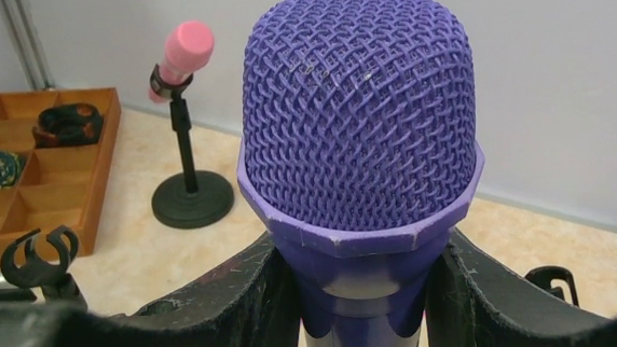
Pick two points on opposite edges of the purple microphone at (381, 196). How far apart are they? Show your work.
Physical size ≈ 4.2 cm
Opposite edges: (245, 196), (471, 196)
Size in pixels = 471 − 245 = 226 px
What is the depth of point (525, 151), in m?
0.734
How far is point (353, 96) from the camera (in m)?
0.076
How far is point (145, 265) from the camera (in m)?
0.577
